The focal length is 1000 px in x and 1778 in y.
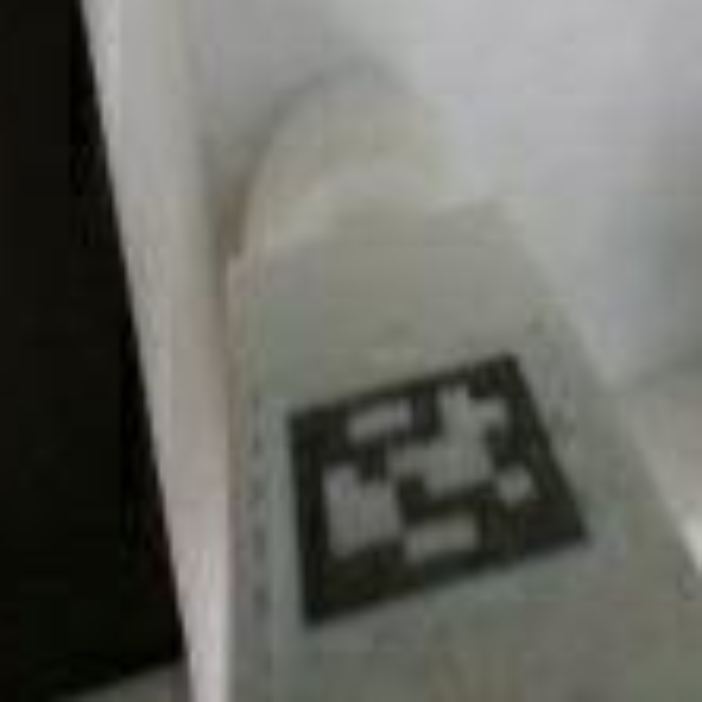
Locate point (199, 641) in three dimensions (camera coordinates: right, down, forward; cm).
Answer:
(-1.9, 2.0, 12.6)

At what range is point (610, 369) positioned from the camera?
0.493 ft

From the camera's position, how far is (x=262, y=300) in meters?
0.098

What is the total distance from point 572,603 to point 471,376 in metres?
0.022

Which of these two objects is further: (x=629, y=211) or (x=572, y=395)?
(x=629, y=211)

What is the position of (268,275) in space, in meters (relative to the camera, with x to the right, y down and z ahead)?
(-0.008, -0.004, 0.102)

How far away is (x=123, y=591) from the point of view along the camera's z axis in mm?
155

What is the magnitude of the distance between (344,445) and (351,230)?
0.120 feet

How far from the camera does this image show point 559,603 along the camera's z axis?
6.3cm

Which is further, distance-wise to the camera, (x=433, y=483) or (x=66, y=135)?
(x=66, y=135)

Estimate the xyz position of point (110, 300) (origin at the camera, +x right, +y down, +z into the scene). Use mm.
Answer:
(-34, -4, 145)

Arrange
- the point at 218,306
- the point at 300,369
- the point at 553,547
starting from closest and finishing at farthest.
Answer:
1. the point at 553,547
2. the point at 300,369
3. the point at 218,306

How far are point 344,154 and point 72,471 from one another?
0.056 meters

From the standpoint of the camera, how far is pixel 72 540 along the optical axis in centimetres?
15.2

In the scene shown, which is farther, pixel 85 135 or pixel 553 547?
pixel 85 135

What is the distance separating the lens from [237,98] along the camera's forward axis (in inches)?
5.42

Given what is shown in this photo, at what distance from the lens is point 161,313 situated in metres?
0.117

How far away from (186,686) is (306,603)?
0.282ft

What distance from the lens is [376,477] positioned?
0.249ft

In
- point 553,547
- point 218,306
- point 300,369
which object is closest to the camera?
point 553,547

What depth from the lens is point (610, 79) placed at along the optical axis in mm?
141

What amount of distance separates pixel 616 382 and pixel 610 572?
0.295 ft
